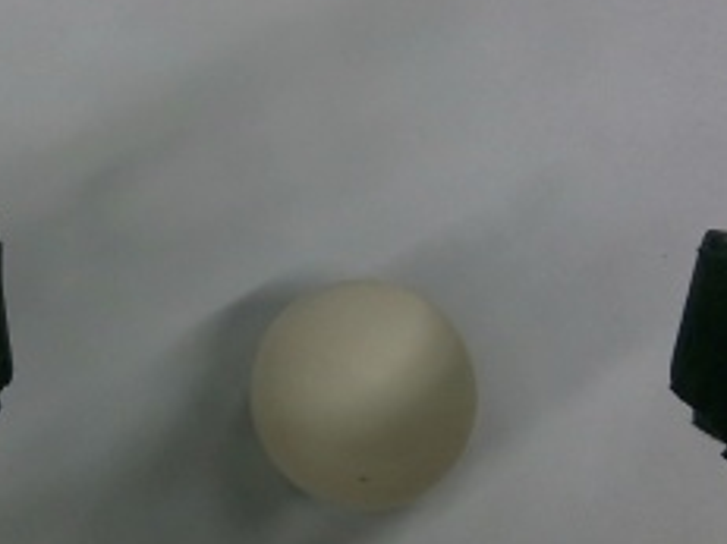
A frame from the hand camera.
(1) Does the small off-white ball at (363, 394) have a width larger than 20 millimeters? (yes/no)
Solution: Yes.
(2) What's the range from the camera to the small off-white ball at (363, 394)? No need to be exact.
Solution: Roughly 106 millimeters.
